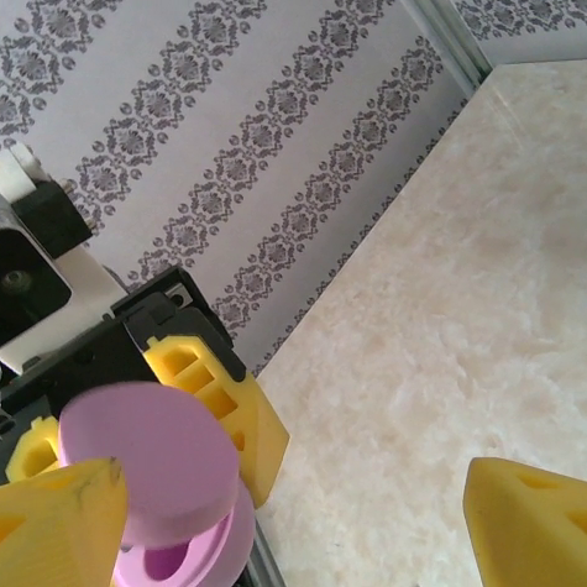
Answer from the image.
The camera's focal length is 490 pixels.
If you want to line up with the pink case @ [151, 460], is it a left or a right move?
Left.
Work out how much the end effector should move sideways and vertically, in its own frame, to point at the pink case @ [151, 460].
Left by 3.7 cm; down by 2.0 cm.
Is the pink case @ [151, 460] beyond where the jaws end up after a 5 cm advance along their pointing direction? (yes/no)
No.
